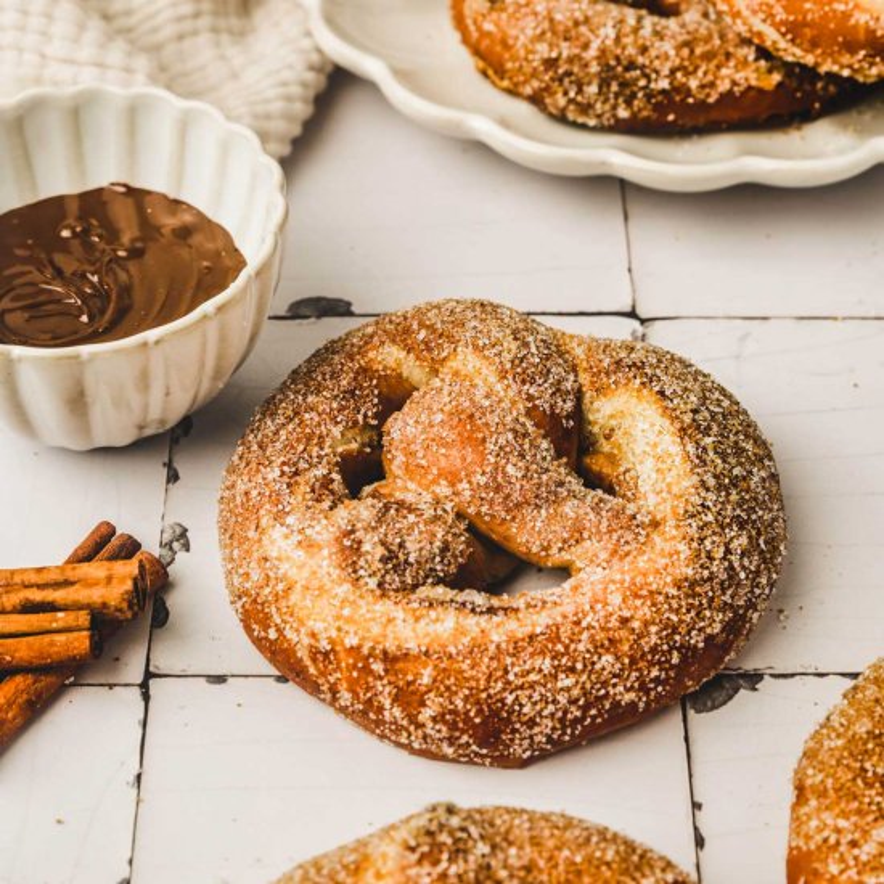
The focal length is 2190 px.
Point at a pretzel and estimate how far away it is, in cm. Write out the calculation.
Pixel: (481, 503)
Edges: (221, 523), (780, 537)
Size in the image = √((780 - 221)² + (537 - 523)²) = 559 px
Physical size ≈ 12.3 cm
Distance = focal length × physical size / size in the image = 2190 × 12.3 / 559 = 48.2 cm
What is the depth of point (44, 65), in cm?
57.8
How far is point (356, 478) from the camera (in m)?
0.51
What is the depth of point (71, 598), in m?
0.49
